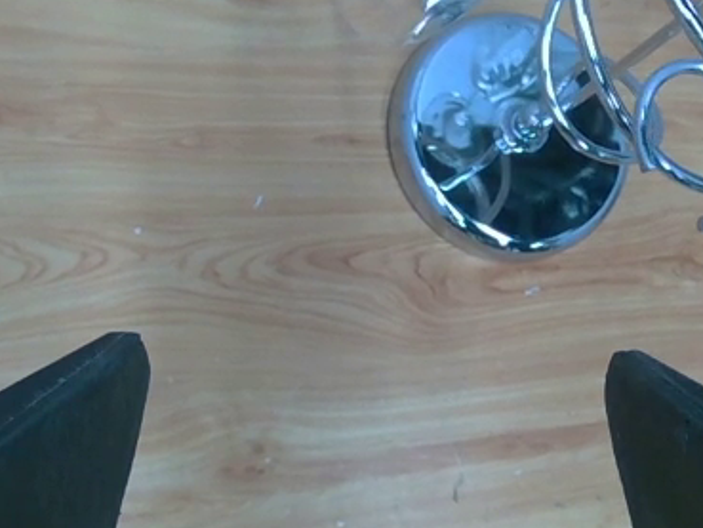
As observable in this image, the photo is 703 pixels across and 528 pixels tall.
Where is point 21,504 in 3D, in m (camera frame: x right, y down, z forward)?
(-0.040, 0.029, 0.100)

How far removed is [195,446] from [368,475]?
9.1 cm

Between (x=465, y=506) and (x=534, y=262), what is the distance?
0.470ft

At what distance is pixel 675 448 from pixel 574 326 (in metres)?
0.374

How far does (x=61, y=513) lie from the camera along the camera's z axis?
0.372ft

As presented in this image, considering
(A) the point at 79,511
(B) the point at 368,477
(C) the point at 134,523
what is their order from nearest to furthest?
(A) the point at 79,511
(C) the point at 134,523
(B) the point at 368,477

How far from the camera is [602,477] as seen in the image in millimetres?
468

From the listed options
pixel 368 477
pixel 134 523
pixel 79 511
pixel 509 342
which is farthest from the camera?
pixel 509 342

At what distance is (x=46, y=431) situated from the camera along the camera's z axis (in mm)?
107

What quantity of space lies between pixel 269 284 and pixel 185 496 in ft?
0.374

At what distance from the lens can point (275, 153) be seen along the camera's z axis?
1.468ft

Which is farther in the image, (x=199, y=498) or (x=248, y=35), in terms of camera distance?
(x=248, y=35)

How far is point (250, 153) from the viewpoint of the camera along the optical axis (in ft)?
1.457

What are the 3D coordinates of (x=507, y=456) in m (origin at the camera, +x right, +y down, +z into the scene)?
(0.087, 0.107, 0.455)

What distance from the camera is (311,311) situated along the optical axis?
17.31 inches

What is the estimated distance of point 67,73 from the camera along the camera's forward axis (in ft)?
1.397

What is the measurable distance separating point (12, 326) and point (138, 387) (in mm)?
280

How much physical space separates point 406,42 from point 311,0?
60 millimetres

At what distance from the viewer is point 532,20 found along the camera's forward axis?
1.582 ft

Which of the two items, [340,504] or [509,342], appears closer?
[340,504]

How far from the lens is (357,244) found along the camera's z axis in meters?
0.452

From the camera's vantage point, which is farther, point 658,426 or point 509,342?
point 509,342

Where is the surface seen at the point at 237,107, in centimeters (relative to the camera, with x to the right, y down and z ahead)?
(-6.1, -8.4, 44.6)
